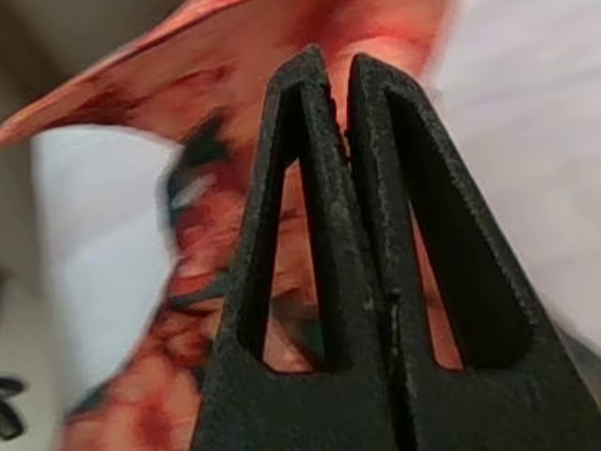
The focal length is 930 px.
Does the spot at (582, 321) lie farther from the camera than the spot at (70, 143)? Return a boolean. Answer: false
Range to the spot at (519, 226)? Answer: 67.1 centimetres
How much distance separates the camera from the spot at (97, 165)? Answer: 89.2 centimetres
